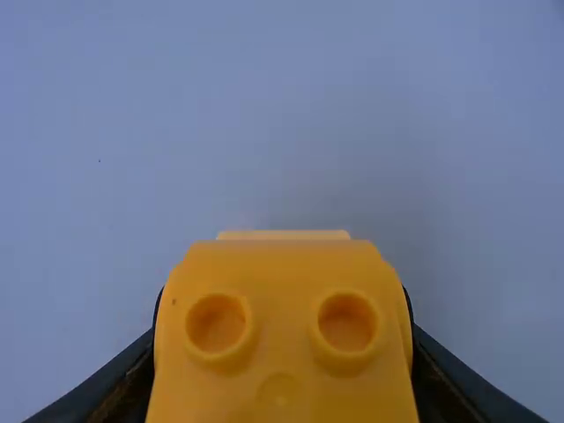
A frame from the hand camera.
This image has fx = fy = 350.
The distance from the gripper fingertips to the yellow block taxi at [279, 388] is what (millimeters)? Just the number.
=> 36
